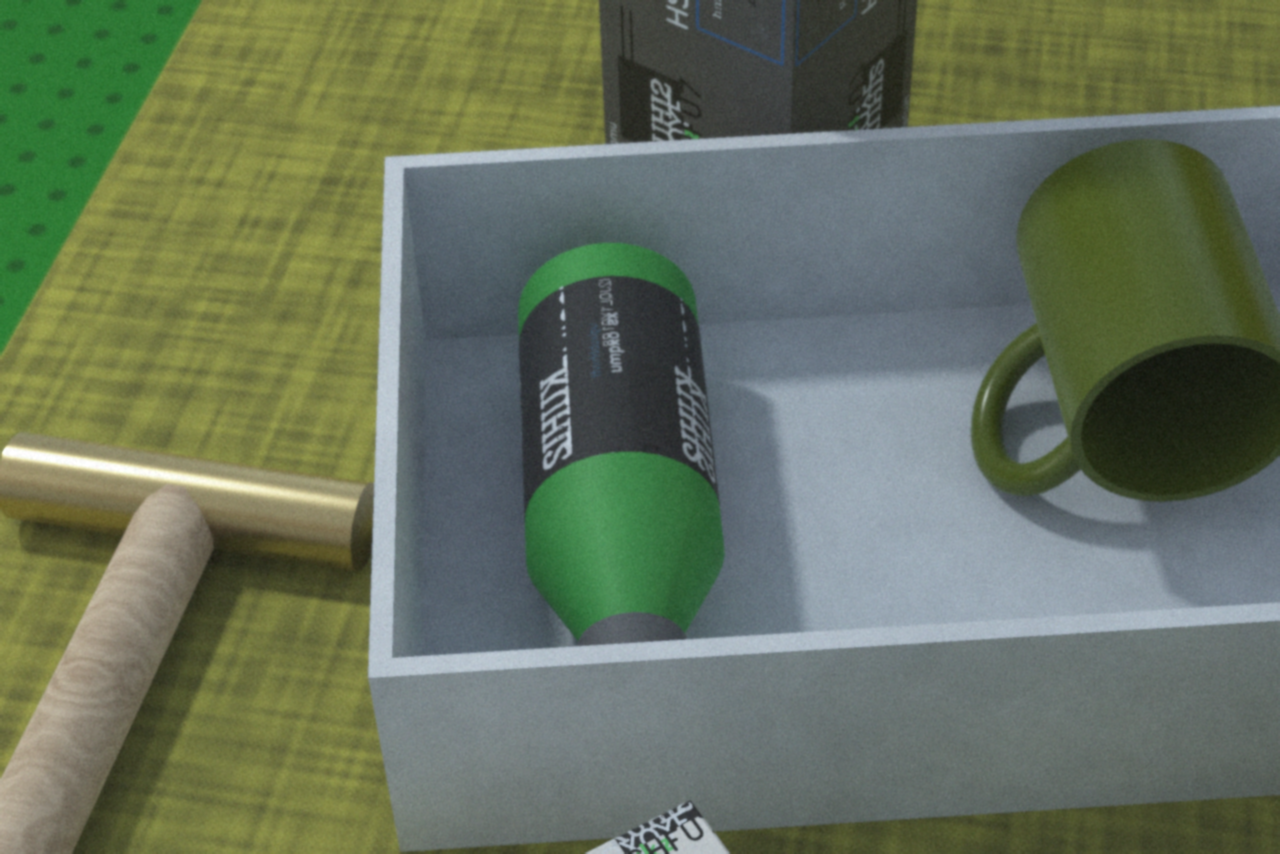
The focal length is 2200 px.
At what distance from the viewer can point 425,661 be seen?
21.06 inches

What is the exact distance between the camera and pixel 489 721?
547 millimetres

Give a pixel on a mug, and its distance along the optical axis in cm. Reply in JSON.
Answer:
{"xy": [1124, 299], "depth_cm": 60.8}

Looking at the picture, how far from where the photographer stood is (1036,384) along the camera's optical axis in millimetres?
698

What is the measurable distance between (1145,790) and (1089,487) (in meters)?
0.11

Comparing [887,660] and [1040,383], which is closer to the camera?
[887,660]

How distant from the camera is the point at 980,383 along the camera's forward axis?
69.9 centimetres

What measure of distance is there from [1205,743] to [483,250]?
0.881 ft

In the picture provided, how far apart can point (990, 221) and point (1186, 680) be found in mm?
195

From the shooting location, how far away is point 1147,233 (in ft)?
2.04

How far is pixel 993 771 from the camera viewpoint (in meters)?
0.58

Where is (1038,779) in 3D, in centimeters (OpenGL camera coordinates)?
(10.5, -9.3, -57.9)

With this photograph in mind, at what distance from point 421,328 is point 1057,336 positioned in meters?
0.20

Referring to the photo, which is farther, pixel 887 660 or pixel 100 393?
pixel 100 393

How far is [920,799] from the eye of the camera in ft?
1.91

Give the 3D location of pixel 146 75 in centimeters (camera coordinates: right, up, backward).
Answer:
(-50.7, 36.1, -226.1)

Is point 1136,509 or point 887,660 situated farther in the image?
point 1136,509

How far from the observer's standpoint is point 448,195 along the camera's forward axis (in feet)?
2.22
